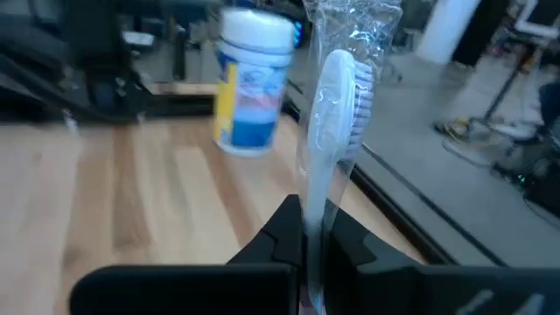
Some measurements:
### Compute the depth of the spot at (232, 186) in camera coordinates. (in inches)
16.6 inches

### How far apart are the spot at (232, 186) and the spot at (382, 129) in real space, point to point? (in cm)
264.9 centimetres

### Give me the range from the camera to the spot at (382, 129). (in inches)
110.8 inches

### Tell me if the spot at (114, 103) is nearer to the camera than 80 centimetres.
Yes

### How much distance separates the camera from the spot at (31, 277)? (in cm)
26.4 centimetres

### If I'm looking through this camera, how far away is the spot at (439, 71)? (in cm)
524.2 centimetres

